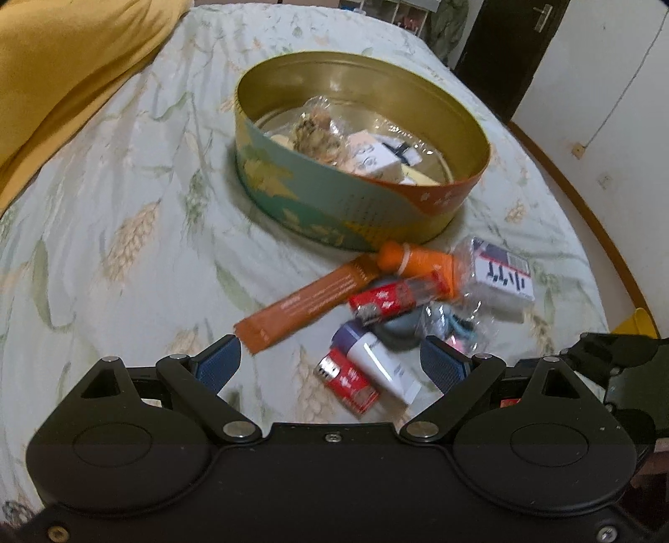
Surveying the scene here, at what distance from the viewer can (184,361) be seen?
0.093 m

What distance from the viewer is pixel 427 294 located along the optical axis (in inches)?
9.28

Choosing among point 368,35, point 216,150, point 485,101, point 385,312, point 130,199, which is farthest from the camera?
point 485,101

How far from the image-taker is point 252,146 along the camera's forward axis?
23.7cm

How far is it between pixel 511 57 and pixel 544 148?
761 mm

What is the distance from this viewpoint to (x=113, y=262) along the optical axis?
0.209 metres

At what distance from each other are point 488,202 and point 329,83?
26.2 cm

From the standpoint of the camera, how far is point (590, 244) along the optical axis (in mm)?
1360

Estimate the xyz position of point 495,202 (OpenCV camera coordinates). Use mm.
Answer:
(211, -84, 359)

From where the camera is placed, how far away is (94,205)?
0.230 m

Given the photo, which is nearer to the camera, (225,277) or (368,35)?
(225,277)

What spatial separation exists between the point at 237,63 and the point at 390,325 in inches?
18.69

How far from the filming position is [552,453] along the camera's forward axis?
0.044 m

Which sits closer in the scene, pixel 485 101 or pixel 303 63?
pixel 303 63

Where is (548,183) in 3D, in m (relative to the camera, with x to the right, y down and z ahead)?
(1.381, -0.539, 1.600)

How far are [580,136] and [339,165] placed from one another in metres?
2.045

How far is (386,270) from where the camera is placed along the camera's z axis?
263mm

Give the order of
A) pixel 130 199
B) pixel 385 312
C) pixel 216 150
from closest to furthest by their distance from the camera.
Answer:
pixel 385 312 → pixel 130 199 → pixel 216 150

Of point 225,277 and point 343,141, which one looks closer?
point 225,277

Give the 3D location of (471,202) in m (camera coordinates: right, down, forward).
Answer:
(0.170, -0.079, 0.349)

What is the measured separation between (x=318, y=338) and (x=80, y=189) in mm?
277

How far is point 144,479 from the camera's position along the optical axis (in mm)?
40

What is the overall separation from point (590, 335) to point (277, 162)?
0.965 feet
